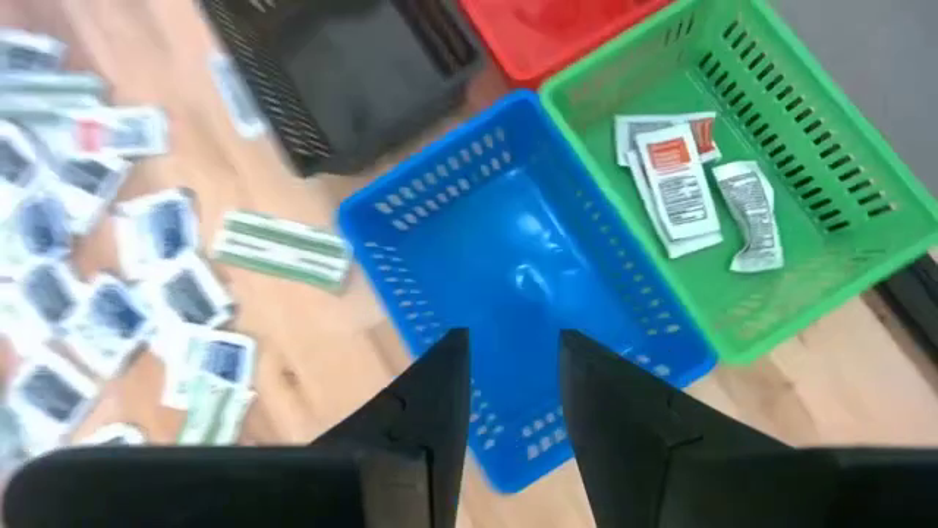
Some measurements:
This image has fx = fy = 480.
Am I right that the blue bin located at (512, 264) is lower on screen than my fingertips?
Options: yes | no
no
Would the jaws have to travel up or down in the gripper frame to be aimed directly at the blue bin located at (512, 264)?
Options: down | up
down
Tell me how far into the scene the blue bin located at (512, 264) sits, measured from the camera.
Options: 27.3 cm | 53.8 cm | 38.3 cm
27.3 cm
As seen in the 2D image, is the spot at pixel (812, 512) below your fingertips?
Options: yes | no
yes
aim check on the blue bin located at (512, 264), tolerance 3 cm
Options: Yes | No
No
